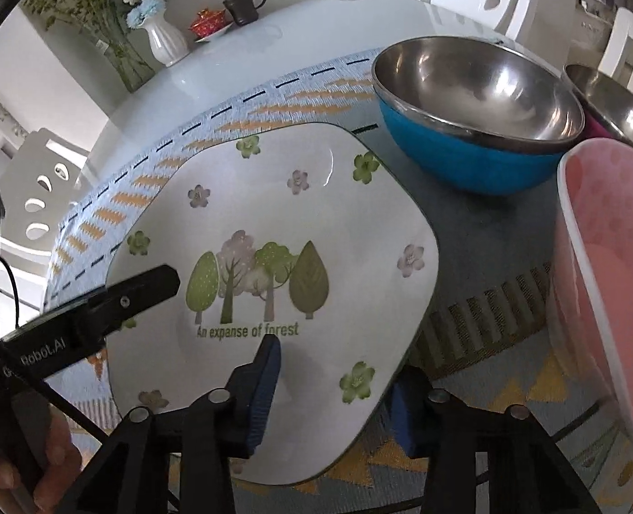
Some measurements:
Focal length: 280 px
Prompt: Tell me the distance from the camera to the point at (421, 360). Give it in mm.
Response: 110 millimetres.

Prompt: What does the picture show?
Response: A black gripper is positioned at a tree-decorated white plate on a table, with bowls and a pink container nearby.

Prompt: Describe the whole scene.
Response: A white plate decorated with trees and flowers lies on a patterned cloth on a table, with black gripper jaws in front of it. To the right are a metal bowl with a blue outside, part of another metal bowl, and a pink container. A white vase and a small red pot stand at the far end, and pale chairs are around the table.

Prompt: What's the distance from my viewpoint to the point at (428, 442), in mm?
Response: 57 millimetres.

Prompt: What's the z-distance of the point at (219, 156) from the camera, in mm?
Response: 162 millimetres.

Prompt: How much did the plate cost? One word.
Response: Unknown

